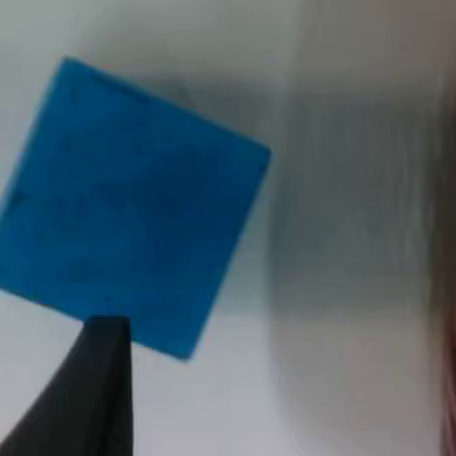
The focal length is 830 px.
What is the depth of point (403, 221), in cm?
23.7
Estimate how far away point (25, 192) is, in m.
0.170
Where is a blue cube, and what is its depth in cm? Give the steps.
Position in the image: (126, 204)
Edge pixels: (81, 320), (166, 102)
Span in pixels = √((166 − 81)² + (320 − 102)²) = 234 px
Real span ≈ 4.9 cm
Distance = focal length × real span / span in pixels = 830 × 4.9 / 234 = 17.4 cm
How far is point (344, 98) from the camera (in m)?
0.233
